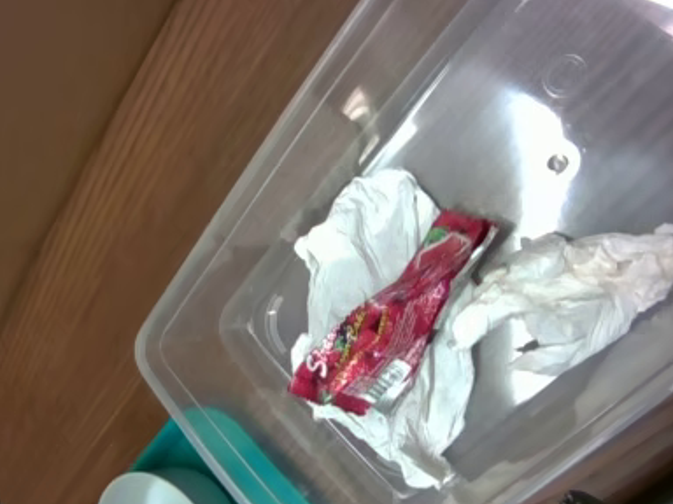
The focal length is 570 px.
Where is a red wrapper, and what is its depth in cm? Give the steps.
Location: (395, 314)
Edges: (329, 401), (495, 226)
Span in pixels = sqrt((495 - 329)^2 + (401 - 226)^2) = 241 px
Physical span ≈ 12.9 cm
Depth = focal length * physical span / span in pixels = 570 * 12.9 / 241 = 30.5 cm
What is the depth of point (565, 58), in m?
0.286
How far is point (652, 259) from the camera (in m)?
0.259
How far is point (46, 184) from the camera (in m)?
0.462
